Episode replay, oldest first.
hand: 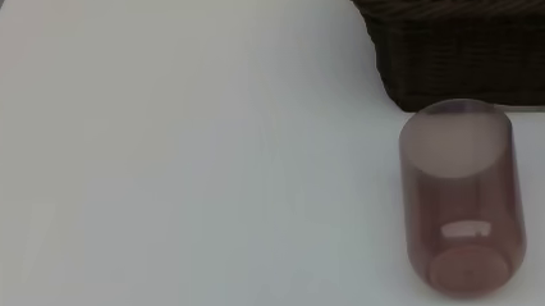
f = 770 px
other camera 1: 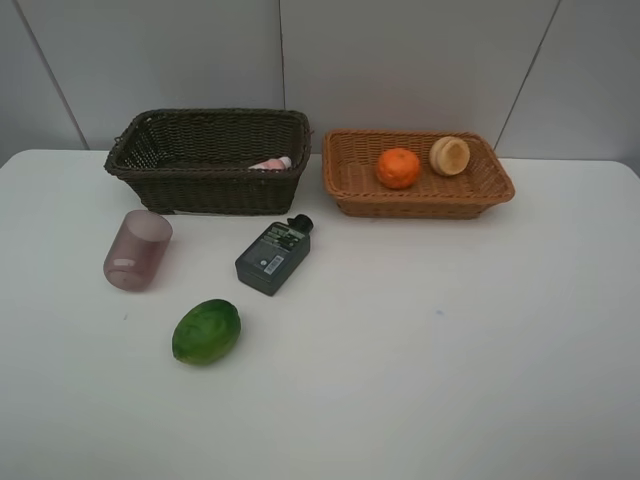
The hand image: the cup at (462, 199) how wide 61 mm
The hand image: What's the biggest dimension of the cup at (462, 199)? 111 mm
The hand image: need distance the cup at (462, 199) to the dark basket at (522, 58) 120 mm
